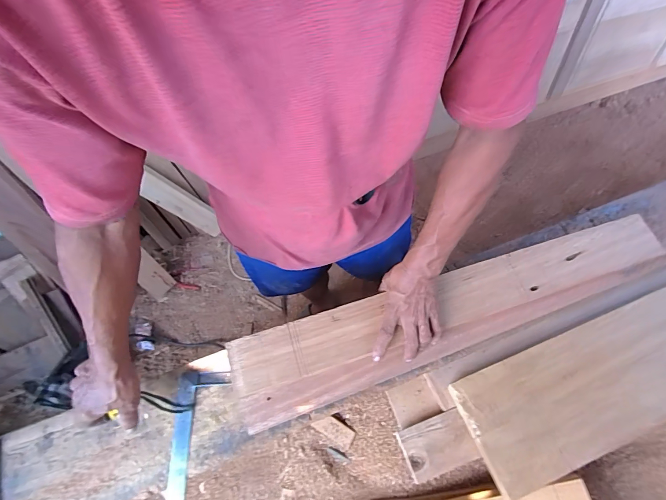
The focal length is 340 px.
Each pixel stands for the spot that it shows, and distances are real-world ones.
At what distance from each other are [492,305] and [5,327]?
150.9 centimetres

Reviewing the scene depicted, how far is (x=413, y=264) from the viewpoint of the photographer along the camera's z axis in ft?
1.722

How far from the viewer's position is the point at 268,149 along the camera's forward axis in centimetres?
31.7

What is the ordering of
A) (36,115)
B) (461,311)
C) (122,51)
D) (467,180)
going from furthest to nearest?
(461,311), (467,180), (36,115), (122,51)

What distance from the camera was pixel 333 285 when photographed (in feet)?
4.359

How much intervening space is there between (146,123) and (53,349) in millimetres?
1261

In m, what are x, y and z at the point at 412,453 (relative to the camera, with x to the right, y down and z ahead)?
(0.150, 0.380, 0.618)

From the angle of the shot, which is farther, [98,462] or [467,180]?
[98,462]

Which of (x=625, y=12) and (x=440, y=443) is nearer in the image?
(x=440, y=443)

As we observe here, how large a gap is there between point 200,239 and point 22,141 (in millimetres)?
1234

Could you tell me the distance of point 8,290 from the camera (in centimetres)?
119.3

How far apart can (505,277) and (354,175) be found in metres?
0.380

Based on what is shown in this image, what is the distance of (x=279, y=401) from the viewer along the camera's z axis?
55.5cm

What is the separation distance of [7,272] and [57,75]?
127.7 centimetres

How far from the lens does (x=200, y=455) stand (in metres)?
0.597

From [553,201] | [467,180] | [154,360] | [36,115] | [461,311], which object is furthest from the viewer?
[553,201]

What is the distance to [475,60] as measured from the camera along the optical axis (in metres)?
0.294

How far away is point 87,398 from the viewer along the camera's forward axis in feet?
1.699

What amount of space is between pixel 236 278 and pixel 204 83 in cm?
116.4

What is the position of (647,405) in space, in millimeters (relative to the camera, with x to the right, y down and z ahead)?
(565, 279, 575)

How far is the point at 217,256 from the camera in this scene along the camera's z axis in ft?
4.567

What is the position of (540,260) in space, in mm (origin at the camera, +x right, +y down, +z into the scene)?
(377, 20, 600)

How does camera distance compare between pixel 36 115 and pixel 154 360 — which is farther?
pixel 154 360
